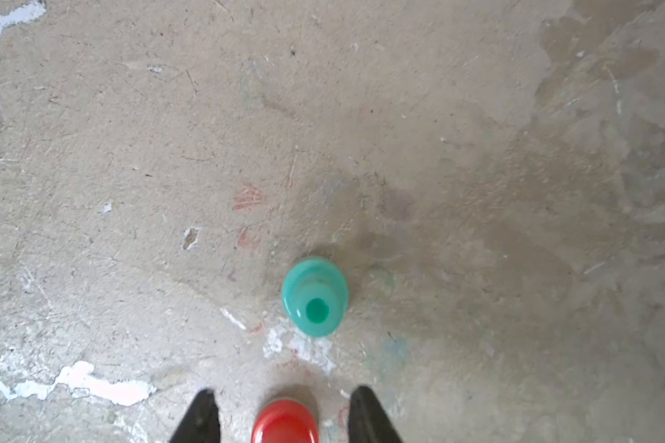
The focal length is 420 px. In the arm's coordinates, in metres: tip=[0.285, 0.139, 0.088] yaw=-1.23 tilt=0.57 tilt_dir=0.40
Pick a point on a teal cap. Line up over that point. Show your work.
Teal cap: at (314, 292)
Going straight down, the gripper lands at: (291, 326)
Error right in the picture ~ 0.009 m
Error up in the picture ~ 0.018 m
Picture right, in the arm's axes = (cos(yaw), sin(yaw)) = (cos(-1.23), sin(-1.23)) = (0.334, -0.942)
Picture up, in the arm's axes = (-sin(yaw), cos(yaw)) = (0.942, 0.334)
Move = error right * picture right + error up * picture up = 0.009 * (0.334, -0.942) + 0.018 * (0.942, 0.334) = (0.020, -0.002) m
Goal = tip + move = (0.285, 0.139) + (0.020, -0.002) = (0.305, 0.137) m
Length of the move = sqrt(0.020**2 + (-0.002)**2) = 0.02010 m
Lined up before moving (within 0.02 m)? 0.02010 >= 0.02, so no
